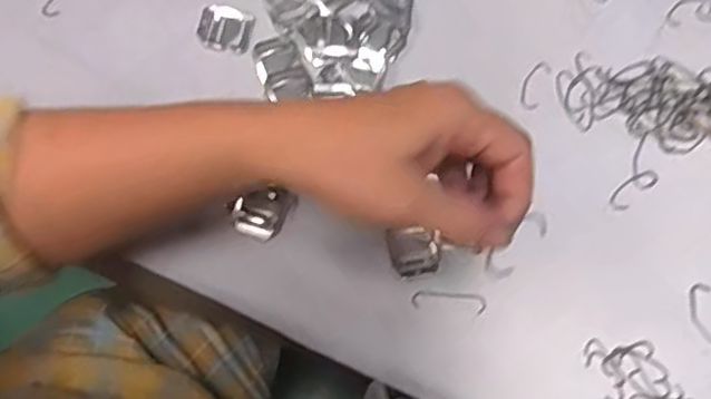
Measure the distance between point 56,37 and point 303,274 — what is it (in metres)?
0.234

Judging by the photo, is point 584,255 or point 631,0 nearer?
point 584,255

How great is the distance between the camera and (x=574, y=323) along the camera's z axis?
0.423 metres

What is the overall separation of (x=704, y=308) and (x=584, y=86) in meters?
0.161

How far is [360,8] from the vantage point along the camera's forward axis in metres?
0.479

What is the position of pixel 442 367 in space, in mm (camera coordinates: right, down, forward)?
(53, 101, 420)

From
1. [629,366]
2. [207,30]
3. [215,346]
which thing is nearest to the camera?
[629,366]

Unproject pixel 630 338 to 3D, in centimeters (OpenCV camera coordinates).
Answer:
(16.6, 8.4, 42.1)

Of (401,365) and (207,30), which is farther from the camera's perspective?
(207,30)

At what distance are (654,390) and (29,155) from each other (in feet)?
1.185

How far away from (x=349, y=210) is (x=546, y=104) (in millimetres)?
226

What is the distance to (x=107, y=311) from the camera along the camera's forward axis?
0.483m

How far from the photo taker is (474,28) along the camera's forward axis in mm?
483

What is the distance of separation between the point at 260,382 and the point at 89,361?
15.4 cm

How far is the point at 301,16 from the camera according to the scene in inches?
18.70

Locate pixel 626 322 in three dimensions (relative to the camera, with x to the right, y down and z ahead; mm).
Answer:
(165, 75, 424)

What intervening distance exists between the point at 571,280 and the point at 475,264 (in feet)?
0.196

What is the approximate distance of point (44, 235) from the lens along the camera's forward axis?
309 mm

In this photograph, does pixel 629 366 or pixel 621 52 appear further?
pixel 621 52

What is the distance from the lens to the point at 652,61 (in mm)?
478

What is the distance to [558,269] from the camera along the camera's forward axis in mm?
430

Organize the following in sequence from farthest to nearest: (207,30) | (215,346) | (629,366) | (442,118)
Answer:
(215,346), (207,30), (629,366), (442,118)

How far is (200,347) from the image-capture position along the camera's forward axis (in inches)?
20.72
